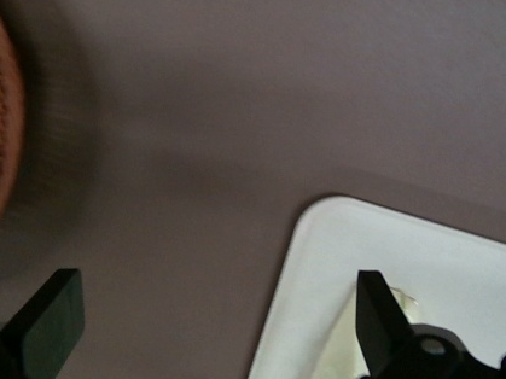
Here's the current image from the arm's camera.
**Question:** left or right of the gripper, the tray at (472, 278)?
**Answer:** right

**Question:** How should the jaws travel relative to themselves to get to the sandwich at (331, 367)? Give it in centimetres. Digits only. Positive means left and down and forward.
**Answer:** [-7.1, 17.0, 17.8]

**Question:** Along the gripper's forward direction, how far do the fingertips have left to the tray at (472, 278)? Give it in centimetres. Digits only.
**Answer:** 16.8

